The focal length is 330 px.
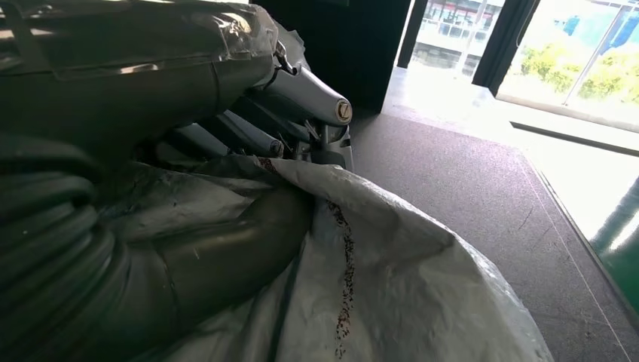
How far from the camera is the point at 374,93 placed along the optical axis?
303mm
